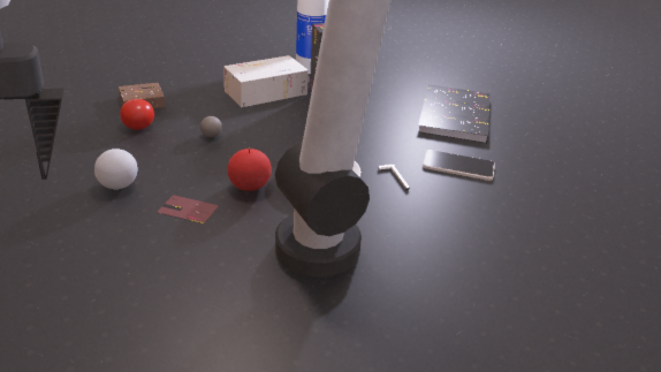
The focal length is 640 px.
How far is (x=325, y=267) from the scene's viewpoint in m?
0.969

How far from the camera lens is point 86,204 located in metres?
1.106

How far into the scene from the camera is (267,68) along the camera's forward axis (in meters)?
1.465

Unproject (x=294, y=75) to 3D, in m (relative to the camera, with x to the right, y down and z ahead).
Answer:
(-0.082, -0.252, 1.461)

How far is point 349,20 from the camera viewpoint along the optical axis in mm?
803

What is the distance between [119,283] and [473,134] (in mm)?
776

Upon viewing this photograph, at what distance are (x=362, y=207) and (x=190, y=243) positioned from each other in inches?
11.23

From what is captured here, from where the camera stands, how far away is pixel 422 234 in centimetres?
108.4

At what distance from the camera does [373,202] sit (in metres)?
1.156

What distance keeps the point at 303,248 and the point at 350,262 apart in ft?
0.248

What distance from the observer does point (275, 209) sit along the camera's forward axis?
1.123 m

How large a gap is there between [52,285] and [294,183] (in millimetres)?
369

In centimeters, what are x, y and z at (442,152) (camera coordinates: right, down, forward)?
(23.0, -6.8, 130.2)

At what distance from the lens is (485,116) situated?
56.16 inches

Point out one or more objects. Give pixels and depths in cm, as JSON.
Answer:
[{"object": "box", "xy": [143, 92], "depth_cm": 140.5}, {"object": "ball", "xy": [211, 127], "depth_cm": 128.7}, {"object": "phone", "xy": [458, 165], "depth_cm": 126.4}, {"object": "book", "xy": [455, 113], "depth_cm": 143.2}]
